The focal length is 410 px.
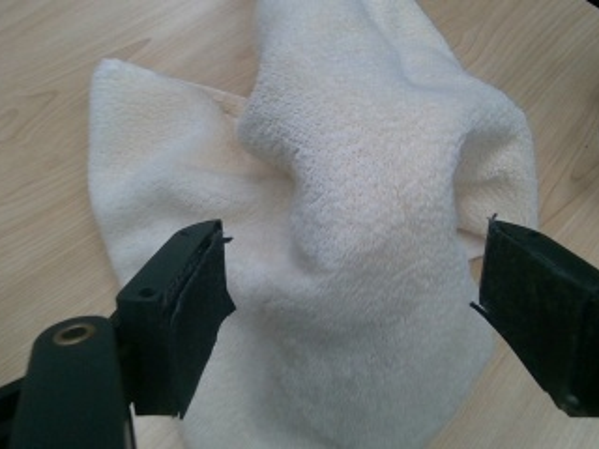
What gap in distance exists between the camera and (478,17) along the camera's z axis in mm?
323

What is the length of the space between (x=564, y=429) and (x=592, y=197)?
14.9cm

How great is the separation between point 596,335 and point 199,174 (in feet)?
0.597

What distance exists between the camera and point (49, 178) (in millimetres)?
236

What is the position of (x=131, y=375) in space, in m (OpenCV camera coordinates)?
(-0.028, 0.025, 0.069)

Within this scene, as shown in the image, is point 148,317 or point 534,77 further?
point 534,77

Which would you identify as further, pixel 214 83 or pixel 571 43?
pixel 571 43

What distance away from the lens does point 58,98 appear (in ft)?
0.848

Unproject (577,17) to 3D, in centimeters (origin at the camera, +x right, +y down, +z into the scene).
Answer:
(23.5, -17.5, 33.4)

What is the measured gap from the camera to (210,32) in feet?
0.957

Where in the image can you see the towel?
(354, 159)

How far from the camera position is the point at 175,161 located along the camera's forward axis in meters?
0.216

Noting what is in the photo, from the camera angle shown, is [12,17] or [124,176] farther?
[12,17]

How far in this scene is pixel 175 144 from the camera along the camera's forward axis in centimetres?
22.5

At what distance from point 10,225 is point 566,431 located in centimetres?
31.2

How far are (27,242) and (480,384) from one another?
9.90 inches

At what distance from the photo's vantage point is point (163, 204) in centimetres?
20.8

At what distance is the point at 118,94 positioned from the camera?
22.0cm
